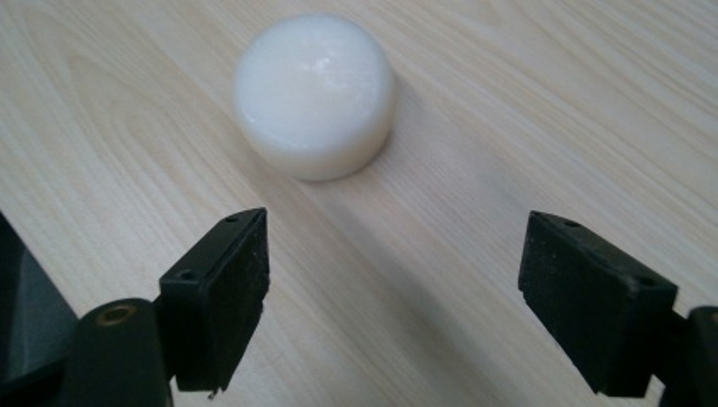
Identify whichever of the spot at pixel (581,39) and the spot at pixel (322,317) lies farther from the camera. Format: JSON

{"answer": "spot at pixel (581,39)"}

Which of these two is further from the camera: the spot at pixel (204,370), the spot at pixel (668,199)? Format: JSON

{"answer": "spot at pixel (668,199)"}

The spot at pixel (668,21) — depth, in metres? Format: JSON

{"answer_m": 0.181}

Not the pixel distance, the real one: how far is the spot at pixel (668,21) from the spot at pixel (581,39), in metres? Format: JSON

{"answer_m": 0.044}

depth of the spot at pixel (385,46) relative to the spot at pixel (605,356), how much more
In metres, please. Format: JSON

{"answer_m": 0.112}

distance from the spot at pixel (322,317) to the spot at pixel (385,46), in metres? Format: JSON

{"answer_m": 0.132}

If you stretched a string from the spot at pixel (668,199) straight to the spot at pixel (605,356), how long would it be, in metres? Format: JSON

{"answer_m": 0.129}

